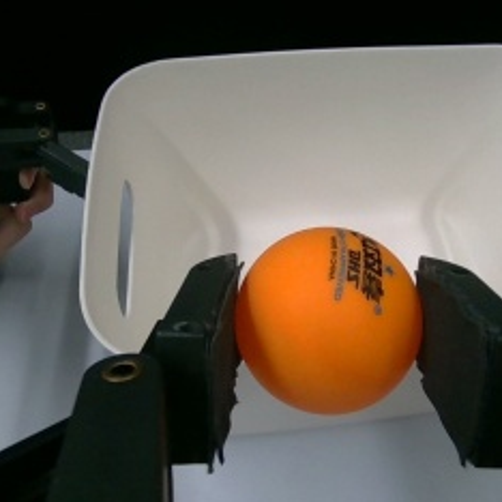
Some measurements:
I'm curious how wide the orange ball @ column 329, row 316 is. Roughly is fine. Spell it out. three centimetres
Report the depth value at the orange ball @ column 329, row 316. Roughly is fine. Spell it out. seven centimetres
